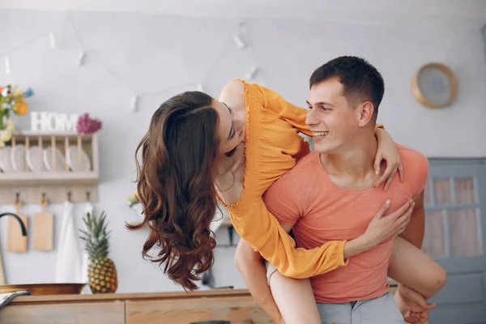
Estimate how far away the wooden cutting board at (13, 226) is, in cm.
430.9
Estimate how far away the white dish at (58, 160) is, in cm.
427.0
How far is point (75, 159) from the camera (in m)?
4.281
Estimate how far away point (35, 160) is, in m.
4.230
